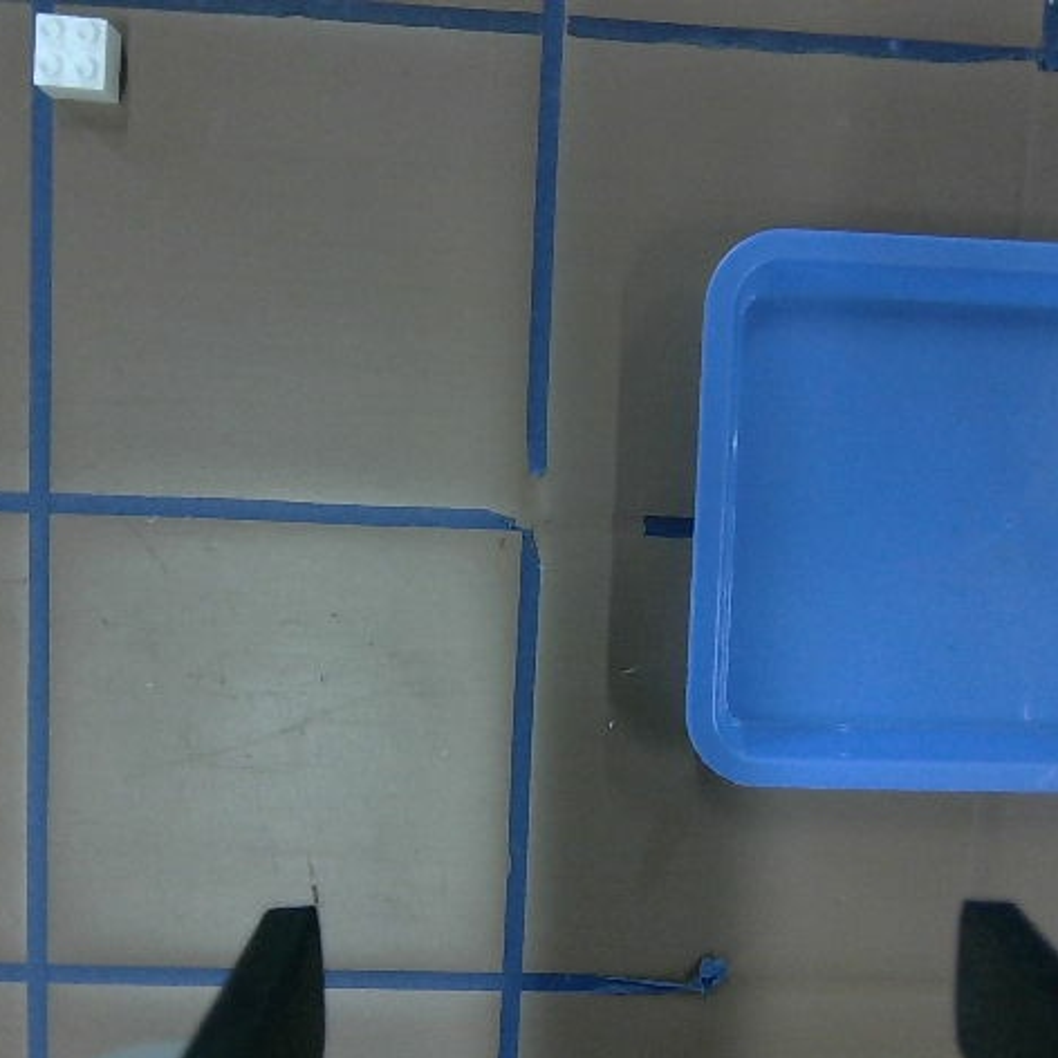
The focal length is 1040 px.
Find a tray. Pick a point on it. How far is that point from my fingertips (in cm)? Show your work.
Where the fingertips would meet: at (644, 914), depth ≈ 16.0 cm
Tray: at (985, 527), depth ≈ 52.8 cm
Ahead = object depth - fingertip depth = 52.8 - 16.0 = 36.8 cm
Right of the fingertips ≈ 20.0 cm
Down from the fingertips ≈ -6.3 cm
Distance = sqrt(ahead^2 + right^2 + down^2) = sqrt(36.8^2 + 20.0^2 + (-6.3)^2) = 42.4 cm
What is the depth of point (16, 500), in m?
0.505
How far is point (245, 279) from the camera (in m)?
0.502
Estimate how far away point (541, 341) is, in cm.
51.1
